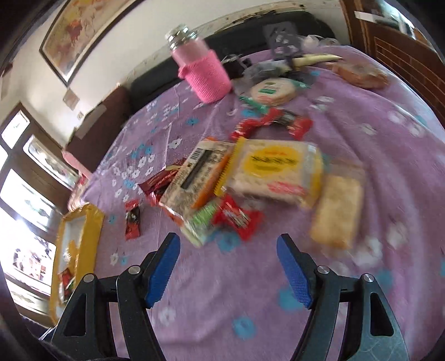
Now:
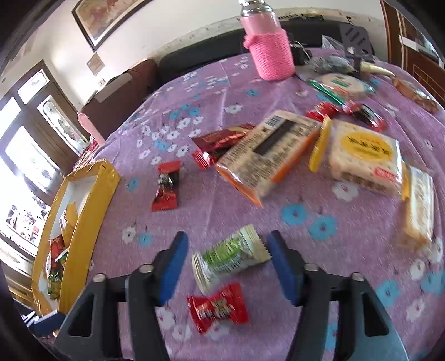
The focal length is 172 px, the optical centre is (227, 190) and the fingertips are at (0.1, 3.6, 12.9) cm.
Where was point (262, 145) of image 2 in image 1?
[187, 179]
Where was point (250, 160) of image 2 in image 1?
[178, 195]
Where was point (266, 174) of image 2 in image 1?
[188, 204]
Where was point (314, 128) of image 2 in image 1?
[227, 152]
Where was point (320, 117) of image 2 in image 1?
[238, 137]
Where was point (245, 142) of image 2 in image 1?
[175, 180]
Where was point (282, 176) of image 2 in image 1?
[203, 202]
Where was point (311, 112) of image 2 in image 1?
[232, 133]
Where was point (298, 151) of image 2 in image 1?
[212, 178]
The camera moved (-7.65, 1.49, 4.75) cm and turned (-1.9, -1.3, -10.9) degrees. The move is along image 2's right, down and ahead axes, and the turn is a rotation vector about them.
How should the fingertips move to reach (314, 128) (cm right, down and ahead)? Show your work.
In image 1: (227, 152)
Lens distortion: too large to triangulate
Depth ≈ 14.7 cm
Right of the camera ≈ 8.7 cm
Down from the camera ≈ -6.2 cm
From the fingertips = (right, down, depth) − fingertips = (8.7, -6.2, 14.7) − (0.1, 3.6, 12.9) = (8.6, -9.8, 1.8) cm
If I closed now, would that point be between the fingertips? no
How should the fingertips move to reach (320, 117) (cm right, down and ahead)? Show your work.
In image 1: (238, 137)
Lens distortion: too large to triangulate
Depth ≈ 16.8 cm
Right of the camera ≈ 11.1 cm
Down from the camera ≈ -8.7 cm
From the fingertips = (right, down, depth) − fingertips = (11.1, -8.7, 16.8) − (0.1, 3.6, 12.9) = (11.0, -12.3, 3.9) cm
If I closed now, would that point be between the fingertips? no
